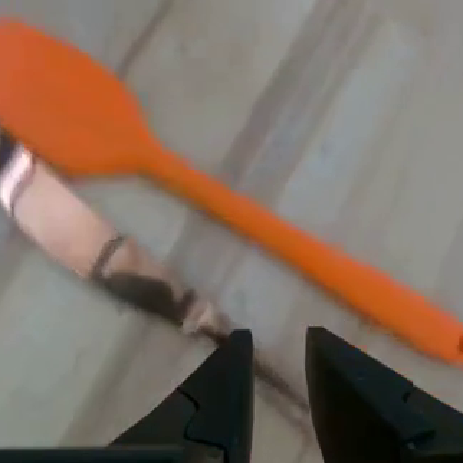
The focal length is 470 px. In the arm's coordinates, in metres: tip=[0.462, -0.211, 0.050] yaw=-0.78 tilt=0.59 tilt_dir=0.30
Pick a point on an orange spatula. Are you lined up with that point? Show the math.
Orange spatula: at (61, 102)
Going straight down, the gripper lands at: (221, 343)
Gap right in the image ≈ -0.053 m
Gap up in the image ≈ 0.078 m
Image right, in the arm's axes = (cos(yaw), sin(yaw)) = (cos(-0.78), sin(-0.78)) = (0.711, -0.703)
Image up, in the arm's axes = (-sin(yaw), cos(yaw)) = (0.703, 0.711)
Move = gap right * image right + gap up * image up = -0.053 * (0.711, -0.703) + 0.078 * (0.703, 0.711) = (0.017, 0.093) m
Target = tip + move = (0.462, -0.211) + (0.017, 0.093) = (0.479, -0.118) m
Length of the move = sqrt(0.017^2 + 0.093^2) = 0.095 m
Lined up (within 0.02 m)? 0.095 >= 0.02, so no
